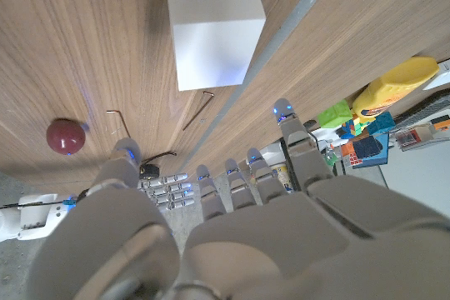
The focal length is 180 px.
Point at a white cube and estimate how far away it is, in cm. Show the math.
Location: (216, 25)
Endpoints: (174, 45), (259, 36)
Span in the image = √((259 - 174)² + (45 - 36)²) = 85 px
Physical span ≈ 6.8 cm
Distance = focal length × physical span / span in the image = 180 × 6.8 / 85 = 14.4 cm
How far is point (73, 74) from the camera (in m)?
0.227
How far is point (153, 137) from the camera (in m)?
0.421
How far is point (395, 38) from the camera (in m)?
0.264
